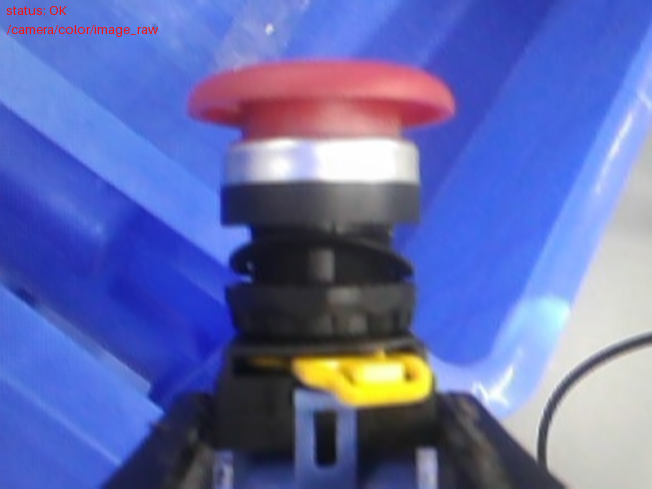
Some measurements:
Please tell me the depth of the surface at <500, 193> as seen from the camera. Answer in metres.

0.349

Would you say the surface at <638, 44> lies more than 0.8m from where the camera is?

no

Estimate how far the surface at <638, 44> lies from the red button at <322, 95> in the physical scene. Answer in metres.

0.258

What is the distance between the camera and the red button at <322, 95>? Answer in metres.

0.107

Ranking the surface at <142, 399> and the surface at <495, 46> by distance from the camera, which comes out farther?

surface at <495, 46>

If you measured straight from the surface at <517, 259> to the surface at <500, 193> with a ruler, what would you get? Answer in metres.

0.084

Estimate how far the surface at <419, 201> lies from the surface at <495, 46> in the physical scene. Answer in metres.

0.450

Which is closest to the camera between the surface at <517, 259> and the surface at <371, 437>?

surface at <371, 437>

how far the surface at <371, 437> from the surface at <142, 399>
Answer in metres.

0.092

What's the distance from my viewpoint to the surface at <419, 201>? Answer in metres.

0.120

